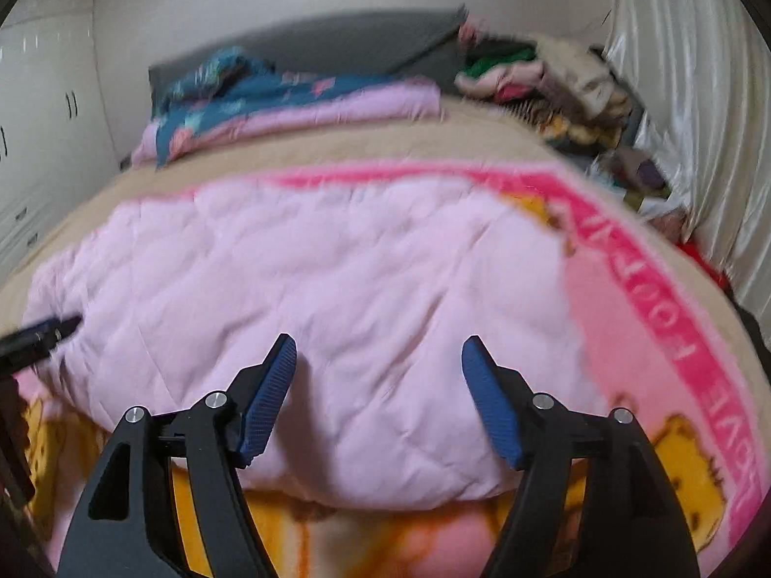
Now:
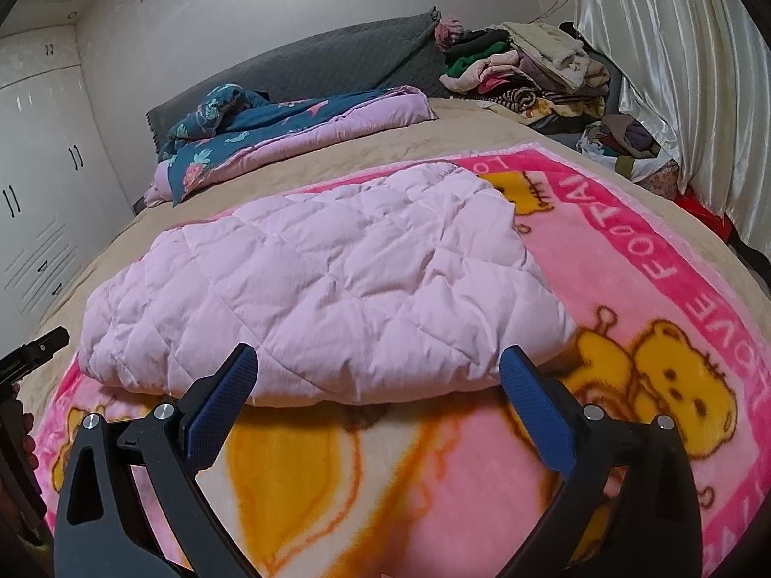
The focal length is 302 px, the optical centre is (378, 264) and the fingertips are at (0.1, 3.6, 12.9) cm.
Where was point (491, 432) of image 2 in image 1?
[470, 544]
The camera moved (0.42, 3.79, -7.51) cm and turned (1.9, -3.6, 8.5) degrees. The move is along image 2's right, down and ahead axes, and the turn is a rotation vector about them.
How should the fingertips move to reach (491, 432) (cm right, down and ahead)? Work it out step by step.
Match in image 1: (470, 544)
Lens distortion: too large to triangulate
Depth by eye ≈ 17.3 cm
Right of the camera ≈ 7.8 cm
Down from the camera ≈ 11.5 cm
Offset = (right, down, depth) - fingertips = (7.8, 11.5, 17.3) - (0.1, 3.6, 12.9) = (7.7, 7.9, 4.4) cm
Is that point where the fingertips would close? no
